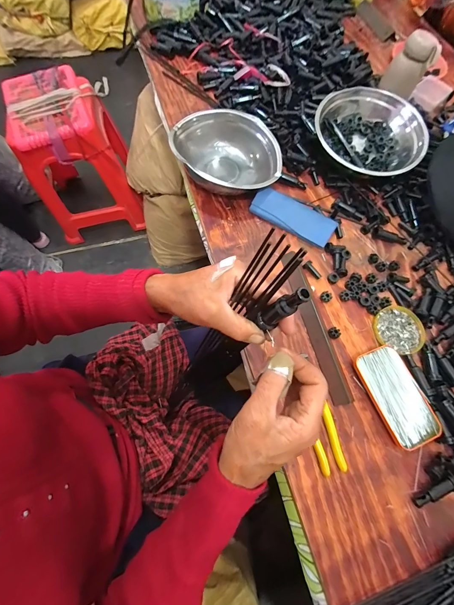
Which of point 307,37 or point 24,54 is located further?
point 24,54

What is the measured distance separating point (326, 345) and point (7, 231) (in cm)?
128.0

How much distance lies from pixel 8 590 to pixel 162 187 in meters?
1.03

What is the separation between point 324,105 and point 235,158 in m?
0.21

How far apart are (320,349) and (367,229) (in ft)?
0.90

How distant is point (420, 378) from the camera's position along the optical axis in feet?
1.48

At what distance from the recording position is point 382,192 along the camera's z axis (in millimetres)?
602

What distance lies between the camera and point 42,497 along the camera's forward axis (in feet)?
0.78

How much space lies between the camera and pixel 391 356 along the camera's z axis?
0.46 metres

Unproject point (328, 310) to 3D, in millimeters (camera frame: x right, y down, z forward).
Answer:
(177, 15, 496)

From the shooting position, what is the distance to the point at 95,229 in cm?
132.2

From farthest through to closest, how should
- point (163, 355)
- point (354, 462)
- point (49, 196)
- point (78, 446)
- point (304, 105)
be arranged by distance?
point (49, 196), point (304, 105), point (163, 355), point (354, 462), point (78, 446)

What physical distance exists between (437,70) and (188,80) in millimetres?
714

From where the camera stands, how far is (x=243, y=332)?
269 mm

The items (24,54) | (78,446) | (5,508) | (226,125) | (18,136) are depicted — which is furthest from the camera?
(24,54)

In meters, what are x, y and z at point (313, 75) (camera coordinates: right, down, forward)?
(0.208, -0.549, 0.675)

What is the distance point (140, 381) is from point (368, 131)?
707 mm

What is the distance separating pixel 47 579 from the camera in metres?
0.20

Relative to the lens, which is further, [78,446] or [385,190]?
[385,190]

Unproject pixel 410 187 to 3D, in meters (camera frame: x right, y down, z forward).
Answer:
(0.383, -0.242, 0.590)

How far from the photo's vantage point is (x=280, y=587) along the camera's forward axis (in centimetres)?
82.2

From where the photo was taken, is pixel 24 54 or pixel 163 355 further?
pixel 24 54

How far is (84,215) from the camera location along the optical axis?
120.0cm
